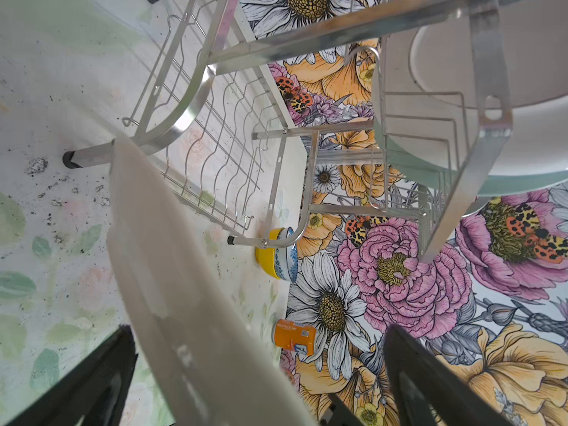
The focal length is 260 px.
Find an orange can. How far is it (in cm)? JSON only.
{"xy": [294, 336], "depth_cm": 67.3}
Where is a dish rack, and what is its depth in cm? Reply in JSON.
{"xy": [228, 117], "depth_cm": 50.3}
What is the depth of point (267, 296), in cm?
67.5
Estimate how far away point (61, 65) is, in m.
0.246
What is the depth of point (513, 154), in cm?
17.1
